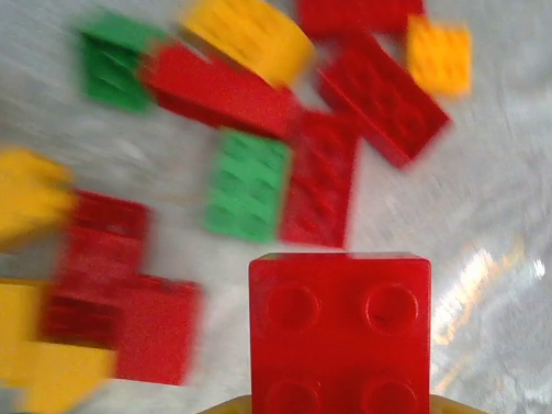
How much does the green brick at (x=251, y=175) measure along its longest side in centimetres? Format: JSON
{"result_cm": 4.7}
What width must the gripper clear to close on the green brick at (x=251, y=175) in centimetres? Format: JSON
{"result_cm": 3.3}
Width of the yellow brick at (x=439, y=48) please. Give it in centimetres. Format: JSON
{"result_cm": 3.4}
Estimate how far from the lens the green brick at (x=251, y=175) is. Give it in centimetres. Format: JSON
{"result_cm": 19.9}
